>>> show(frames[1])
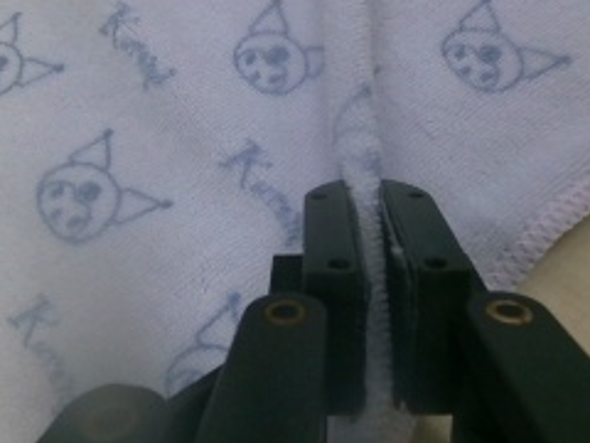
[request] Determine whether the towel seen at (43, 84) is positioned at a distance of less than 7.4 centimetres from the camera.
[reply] no
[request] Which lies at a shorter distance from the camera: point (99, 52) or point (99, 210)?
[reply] point (99, 210)
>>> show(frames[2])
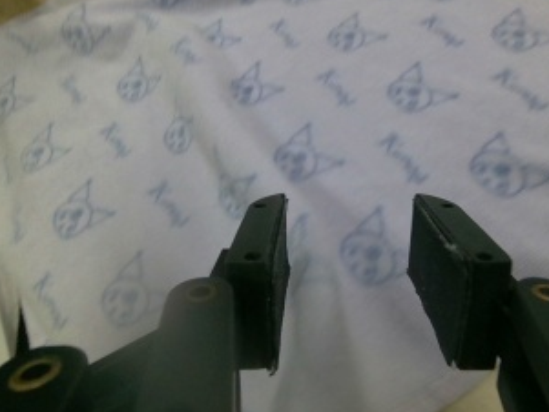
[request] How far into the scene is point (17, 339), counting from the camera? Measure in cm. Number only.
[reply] 21.0
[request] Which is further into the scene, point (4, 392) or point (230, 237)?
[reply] point (230, 237)
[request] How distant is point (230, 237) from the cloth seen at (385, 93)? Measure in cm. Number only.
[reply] 9.6
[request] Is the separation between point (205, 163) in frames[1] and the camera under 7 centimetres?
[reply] no
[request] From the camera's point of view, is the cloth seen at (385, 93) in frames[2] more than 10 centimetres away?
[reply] yes
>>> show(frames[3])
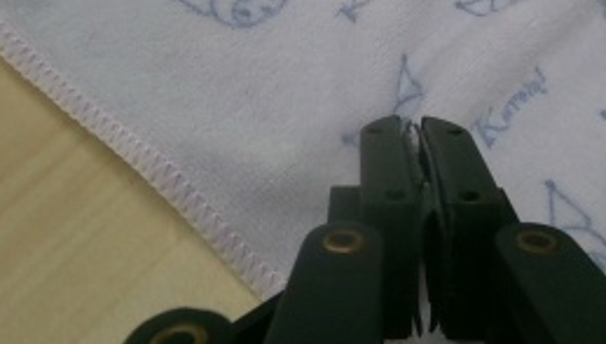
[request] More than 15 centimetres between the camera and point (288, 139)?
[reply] no
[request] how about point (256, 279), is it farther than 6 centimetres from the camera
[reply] yes
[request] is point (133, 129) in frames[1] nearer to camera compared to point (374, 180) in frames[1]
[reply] no
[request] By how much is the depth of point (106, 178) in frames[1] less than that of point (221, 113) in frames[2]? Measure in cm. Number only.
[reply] 6.8
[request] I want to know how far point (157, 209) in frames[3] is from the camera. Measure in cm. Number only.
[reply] 10.3
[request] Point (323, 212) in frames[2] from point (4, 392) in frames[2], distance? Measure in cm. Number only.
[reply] 11.8
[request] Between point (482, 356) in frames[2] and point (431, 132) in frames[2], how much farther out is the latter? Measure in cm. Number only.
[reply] 9.0
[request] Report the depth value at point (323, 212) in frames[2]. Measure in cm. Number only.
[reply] 15.6
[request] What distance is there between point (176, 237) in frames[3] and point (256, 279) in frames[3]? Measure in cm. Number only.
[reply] 2.2
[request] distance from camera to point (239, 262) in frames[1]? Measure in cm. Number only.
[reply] 10.9
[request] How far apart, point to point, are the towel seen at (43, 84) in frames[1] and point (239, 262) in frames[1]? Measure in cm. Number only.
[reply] 9.1
